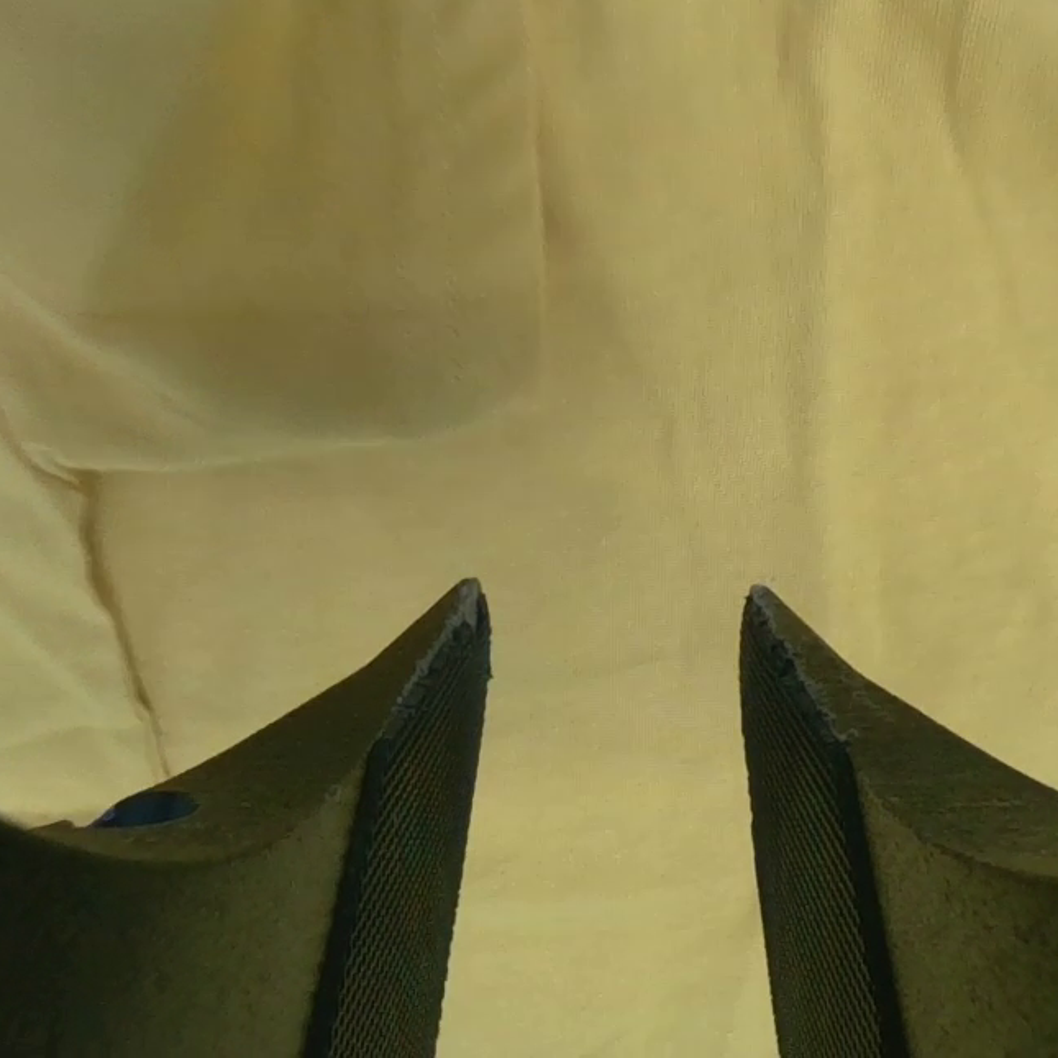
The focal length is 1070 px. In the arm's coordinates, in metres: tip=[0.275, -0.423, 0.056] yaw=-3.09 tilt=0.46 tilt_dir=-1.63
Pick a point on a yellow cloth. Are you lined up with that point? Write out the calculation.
Yellow cloth: pixel (227, 256)
Going straight down, the gripper lands at: (600, 486)
Gap right in the picture ~ -0.060 m
Gap up in the picture ~ 0.041 m
Picture right, in the arm's axes = (cos(yaw), sin(yaw)) = (cos(-3.09), sin(-3.09)) = (-0.999, -0.052)
Picture up, in the arm's axes = (-sin(yaw), cos(yaw)) = (0.052, -0.999)
Move = gap right * picture right + gap up * picture up = -0.060 * (-0.999, -0.052) + 0.041 * (0.052, -0.999) = (0.062, -0.038) m
New position = tip + move = (0.275, -0.423) + (0.062, -0.038) = (0.337, -0.461) m
Length of the move = sqrt(0.062**2 + (-0.038)**2) = 0.073 m
Lined up (within 0.02 m)? 0.073 >= 0.02, so no
